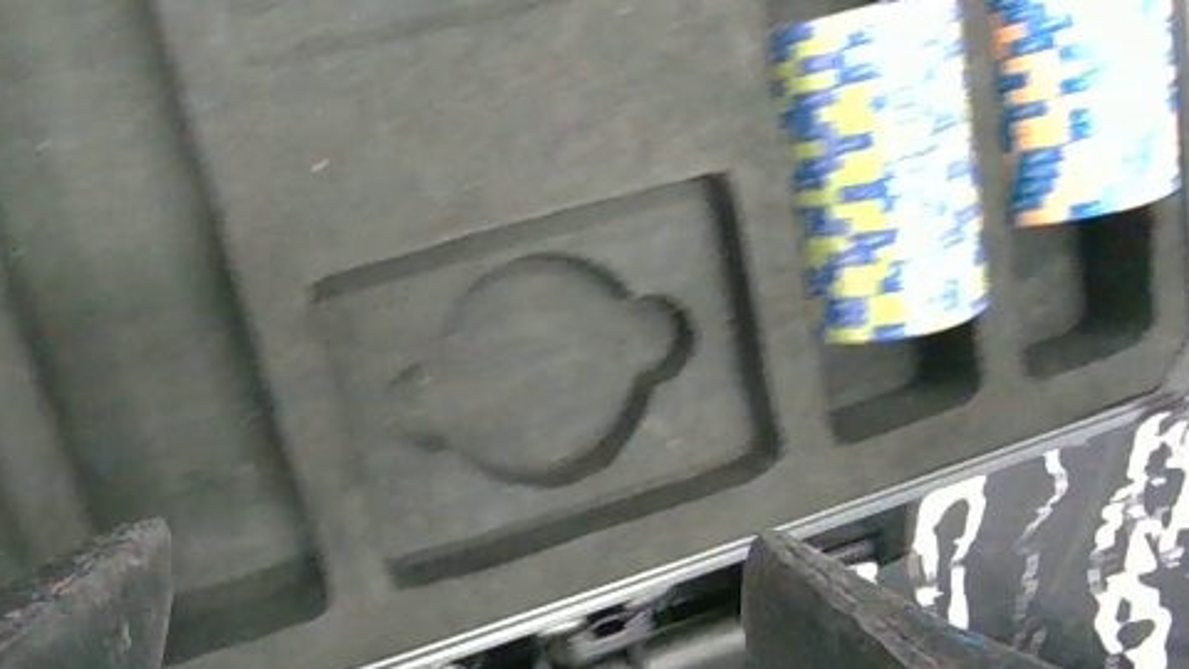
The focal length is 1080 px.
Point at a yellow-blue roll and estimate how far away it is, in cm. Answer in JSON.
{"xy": [870, 83], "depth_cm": 20.8}
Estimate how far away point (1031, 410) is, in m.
0.251
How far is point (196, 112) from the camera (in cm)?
19.3
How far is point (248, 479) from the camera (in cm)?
23.2
